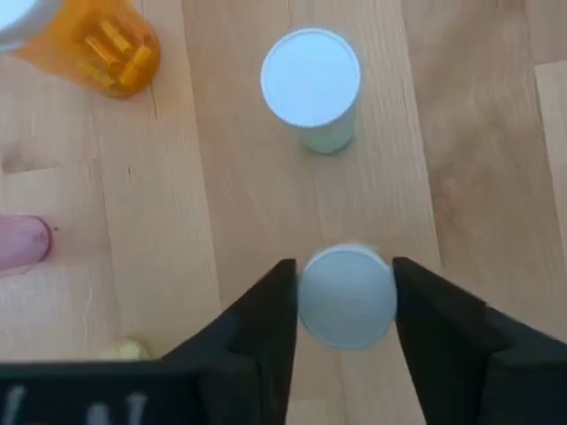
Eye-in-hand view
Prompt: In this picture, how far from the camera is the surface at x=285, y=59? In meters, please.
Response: 0.106

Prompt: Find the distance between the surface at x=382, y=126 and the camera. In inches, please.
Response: 6.3

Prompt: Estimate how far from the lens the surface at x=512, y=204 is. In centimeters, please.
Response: 14.8

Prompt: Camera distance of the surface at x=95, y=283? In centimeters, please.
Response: 18.0

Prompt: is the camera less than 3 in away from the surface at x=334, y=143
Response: No

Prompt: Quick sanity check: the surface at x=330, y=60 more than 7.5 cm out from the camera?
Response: Yes

